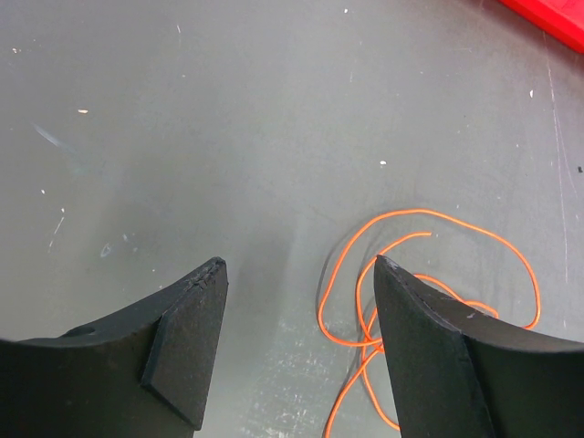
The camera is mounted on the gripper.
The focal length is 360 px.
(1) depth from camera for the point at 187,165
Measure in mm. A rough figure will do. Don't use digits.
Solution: One hundred eighty-nine millimetres.
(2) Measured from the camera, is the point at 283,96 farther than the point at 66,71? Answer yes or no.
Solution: Yes.
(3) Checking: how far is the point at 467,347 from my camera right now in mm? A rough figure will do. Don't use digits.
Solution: Sixty-four millimetres.
